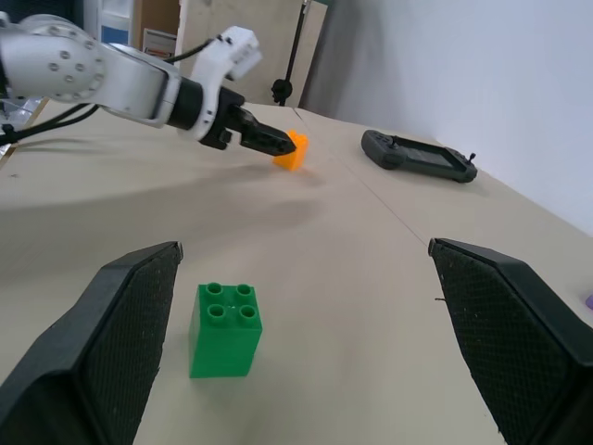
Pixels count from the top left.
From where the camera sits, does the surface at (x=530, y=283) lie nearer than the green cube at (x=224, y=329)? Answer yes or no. Yes.
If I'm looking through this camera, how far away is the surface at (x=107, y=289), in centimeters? 6.8cm.
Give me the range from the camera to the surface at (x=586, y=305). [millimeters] 373mm.
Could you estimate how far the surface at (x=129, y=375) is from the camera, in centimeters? 6.7cm.
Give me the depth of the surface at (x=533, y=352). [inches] 2.5in.
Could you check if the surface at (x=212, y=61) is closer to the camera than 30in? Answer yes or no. Yes.
